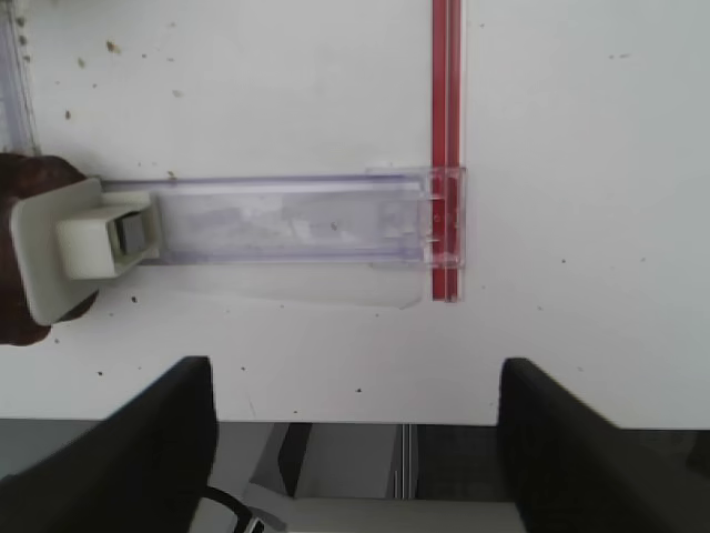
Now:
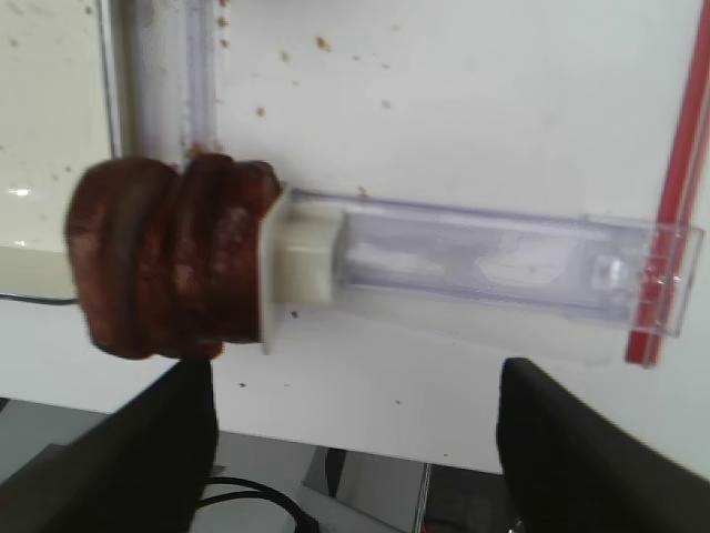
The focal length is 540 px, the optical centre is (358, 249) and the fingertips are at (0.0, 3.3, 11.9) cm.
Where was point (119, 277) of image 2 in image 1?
out of view
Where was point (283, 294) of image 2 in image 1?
[66, 271]
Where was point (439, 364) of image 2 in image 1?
[270, 328]
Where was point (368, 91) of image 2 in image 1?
[160, 84]
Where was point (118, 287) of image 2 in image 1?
out of view
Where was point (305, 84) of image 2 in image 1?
[104, 86]
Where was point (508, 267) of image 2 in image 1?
[312, 227]
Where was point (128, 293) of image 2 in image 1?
out of view
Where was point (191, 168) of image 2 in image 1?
out of view
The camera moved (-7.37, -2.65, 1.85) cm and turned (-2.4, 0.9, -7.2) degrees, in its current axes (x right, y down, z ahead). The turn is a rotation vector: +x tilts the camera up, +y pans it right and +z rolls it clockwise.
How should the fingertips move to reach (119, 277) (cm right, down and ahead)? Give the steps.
In image 1: out of view, so can't triangulate
Estimated depth ≈ 14.2 cm
Right of the camera = (x - centre x) * depth / focal length = (119 - 358) * 14.2 / 540 = -6.3 cm
Down from the camera = (y - centre y) * depth / focal length = (277 - 249) * 14.2 / 540 = 0.7 cm
From the fingertips = (right, down, depth) - fingertips = (-6.3, 0.7, 14.2) - (0.0, 3.3, 11.9) = (-6.3, -2.6, 2.3) cm
Between the fingers? no
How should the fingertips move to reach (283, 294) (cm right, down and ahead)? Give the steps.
In image 1: (66, 271)
Lens distortion: small
Corrected for the turn = (66, 271) rotated by (2.4, -0.9, 7.2) degrees = (56, 211)
Shift in x = 56 - 283 = -227 px
Pixels from centre = 56 - 358 = -302 px
Depth = (focal length * move right - pixels from centre * move ahead) / shift = (540 * (-7.37) - (-302) * 1.85) / (-227) = (-3979.8 - (-558.7)) / (-227) = -3421.1 / (-227) = 15.1 cm
Right of the camera = (x - centre x) * depth / focal length = (283 - 358) * 15.1 / 540 = -2.1 cm
Down from the camera = (y - centre y) * depth / focal length = (294 - 249) * 15.1 / 540 = 1.3 cm
From the fingertips = (right, down, depth) - fingertips = (-2.1, 1.3, 15.1) - (0.0, 3.3, 11.9) = (-2.1, -2.0, 3.2) cm
Between the fingers? no
